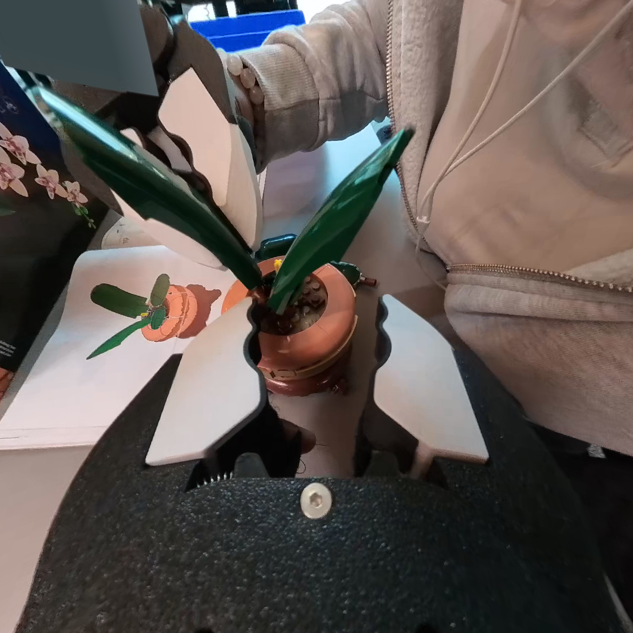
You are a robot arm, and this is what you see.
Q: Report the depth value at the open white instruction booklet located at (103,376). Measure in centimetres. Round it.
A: 21
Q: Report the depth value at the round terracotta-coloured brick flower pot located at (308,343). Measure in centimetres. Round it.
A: 13
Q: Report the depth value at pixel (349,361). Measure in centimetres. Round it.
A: 21
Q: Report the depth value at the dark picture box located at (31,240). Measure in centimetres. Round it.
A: 25
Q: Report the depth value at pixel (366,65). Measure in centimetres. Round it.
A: 23
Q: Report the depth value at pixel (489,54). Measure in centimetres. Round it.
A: 14
